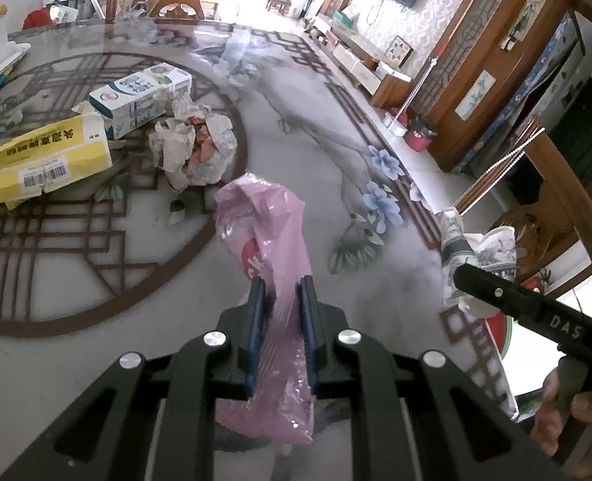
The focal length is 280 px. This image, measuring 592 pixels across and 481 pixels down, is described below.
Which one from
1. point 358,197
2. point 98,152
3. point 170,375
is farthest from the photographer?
point 358,197

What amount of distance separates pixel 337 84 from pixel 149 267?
45.4 cm

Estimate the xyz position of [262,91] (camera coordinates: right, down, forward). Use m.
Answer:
(-0.045, -0.207, 0.347)

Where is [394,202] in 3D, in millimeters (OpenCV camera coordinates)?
(117, -44, 314)

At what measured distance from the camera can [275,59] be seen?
43.1 centimetres

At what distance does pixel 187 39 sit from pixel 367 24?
10.231 feet

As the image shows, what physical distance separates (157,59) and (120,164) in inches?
9.31

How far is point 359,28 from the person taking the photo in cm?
253.6

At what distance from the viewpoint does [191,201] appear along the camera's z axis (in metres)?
0.214

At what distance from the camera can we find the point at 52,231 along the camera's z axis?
15.0cm

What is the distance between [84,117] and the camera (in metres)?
0.157

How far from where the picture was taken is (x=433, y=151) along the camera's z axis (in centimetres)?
221.7

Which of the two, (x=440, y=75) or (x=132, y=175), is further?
(x=440, y=75)

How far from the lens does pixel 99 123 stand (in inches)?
6.66

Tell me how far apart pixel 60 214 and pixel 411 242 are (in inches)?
13.28

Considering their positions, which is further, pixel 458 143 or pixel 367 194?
pixel 458 143

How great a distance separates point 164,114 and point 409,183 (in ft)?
1.043

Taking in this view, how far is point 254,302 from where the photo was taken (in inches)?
3.89

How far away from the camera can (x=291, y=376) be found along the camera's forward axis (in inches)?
4.30

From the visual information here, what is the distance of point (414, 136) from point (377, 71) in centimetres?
75.7

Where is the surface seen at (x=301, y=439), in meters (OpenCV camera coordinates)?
(0.004, 0.092, 0.103)

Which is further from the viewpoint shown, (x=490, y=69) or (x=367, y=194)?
(x=490, y=69)

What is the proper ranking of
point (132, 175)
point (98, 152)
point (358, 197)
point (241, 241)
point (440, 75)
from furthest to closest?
point (440, 75), point (358, 197), point (132, 175), point (98, 152), point (241, 241)
